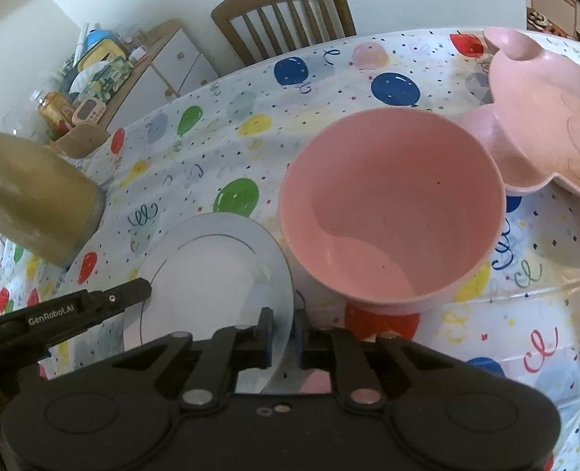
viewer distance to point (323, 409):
5cm
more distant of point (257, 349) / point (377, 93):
point (377, 93)
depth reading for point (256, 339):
9cm
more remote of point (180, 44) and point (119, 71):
point (180, 44)
